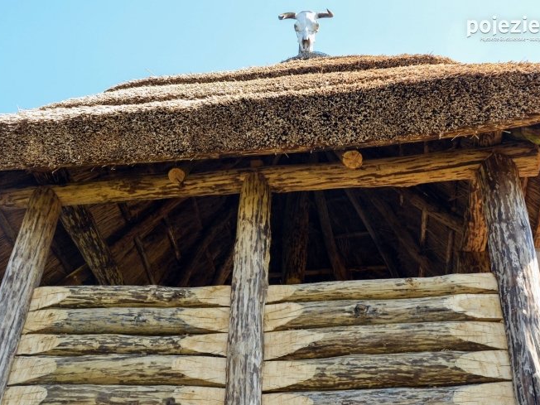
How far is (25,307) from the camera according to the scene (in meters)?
3.88

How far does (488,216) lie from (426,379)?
45.2 inches

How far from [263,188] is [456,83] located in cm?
149

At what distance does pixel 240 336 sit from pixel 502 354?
4.94ft

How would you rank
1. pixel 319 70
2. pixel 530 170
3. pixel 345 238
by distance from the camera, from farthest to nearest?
pixel 345 238, pixel 319 70, pixel 530 170

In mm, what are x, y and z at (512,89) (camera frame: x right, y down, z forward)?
(1458, -678, 3485)

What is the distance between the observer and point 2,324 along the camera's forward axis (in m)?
3.75

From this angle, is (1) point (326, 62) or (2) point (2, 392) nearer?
(2) point (2, 392)

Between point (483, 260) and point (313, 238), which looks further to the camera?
point (313, 238)

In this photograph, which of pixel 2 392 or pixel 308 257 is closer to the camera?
pixel 2 392

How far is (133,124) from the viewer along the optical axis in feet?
12.7

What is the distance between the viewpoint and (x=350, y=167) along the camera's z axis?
4108 mm

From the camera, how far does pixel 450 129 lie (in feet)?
11.7

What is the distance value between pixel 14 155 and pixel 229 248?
130 inches

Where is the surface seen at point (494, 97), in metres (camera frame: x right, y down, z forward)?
(1.36, -0.63, 3.50)

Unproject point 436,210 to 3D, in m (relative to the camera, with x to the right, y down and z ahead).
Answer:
(1.50, 0.07, 5.21)

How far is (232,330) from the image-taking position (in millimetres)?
3516

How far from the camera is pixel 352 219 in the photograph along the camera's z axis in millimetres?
7064

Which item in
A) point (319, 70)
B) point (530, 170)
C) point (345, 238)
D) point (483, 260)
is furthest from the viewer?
point (345, 238)

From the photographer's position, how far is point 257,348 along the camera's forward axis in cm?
342

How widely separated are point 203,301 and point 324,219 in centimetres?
308

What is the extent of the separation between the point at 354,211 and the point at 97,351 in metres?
4.02

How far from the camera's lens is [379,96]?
11.8 feet
